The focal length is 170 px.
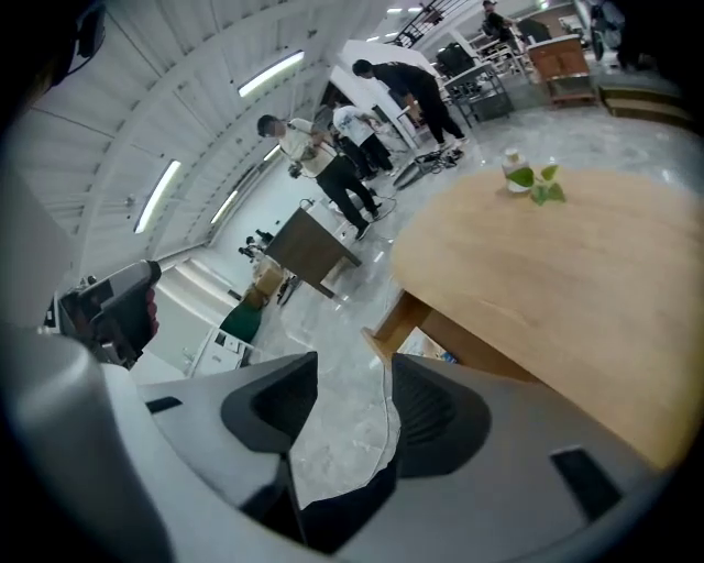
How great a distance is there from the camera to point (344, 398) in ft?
2.716

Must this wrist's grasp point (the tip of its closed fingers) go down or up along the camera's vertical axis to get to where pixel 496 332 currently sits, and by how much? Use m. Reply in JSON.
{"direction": "down", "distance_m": 0.037}

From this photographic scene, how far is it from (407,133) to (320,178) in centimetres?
260.8

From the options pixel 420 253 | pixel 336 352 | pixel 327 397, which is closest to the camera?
pixel 420 253

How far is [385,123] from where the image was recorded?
287.0 centimetres

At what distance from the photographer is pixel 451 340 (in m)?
0.337

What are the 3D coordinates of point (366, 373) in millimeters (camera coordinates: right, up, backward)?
(69, -559, -848)

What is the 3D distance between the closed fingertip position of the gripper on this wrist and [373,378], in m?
0.868

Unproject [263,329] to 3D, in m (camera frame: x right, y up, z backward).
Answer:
(-1.665, -1.014, -2.728)

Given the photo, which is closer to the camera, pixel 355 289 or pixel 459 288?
pixel 459 288

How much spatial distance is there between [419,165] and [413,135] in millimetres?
1838

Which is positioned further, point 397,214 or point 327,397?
point 397,214

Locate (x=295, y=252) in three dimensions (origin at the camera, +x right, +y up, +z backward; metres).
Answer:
(-0.494, 0.181, -1.333)

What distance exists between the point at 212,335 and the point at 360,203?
3232 millimetres

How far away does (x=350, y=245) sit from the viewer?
205.9cm

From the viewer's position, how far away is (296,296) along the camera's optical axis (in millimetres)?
2428

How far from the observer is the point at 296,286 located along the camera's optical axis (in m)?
2.693

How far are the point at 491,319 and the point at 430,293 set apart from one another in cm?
13.3

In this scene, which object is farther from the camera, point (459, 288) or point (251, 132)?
point (251, 132)

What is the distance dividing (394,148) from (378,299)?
3665 millimetres

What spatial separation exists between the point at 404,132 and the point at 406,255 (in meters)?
3.821

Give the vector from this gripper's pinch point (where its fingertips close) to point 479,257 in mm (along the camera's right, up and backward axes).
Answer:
(261, 86, -185)

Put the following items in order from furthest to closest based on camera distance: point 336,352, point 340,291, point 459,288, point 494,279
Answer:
point 340,291, point 336,352, point 459,288, point 494,279

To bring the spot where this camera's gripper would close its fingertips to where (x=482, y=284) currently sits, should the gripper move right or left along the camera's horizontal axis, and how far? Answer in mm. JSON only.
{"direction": "right", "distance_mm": 240}

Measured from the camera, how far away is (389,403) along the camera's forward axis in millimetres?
656

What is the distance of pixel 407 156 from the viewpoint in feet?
9.594

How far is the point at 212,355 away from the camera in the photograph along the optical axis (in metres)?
1.767
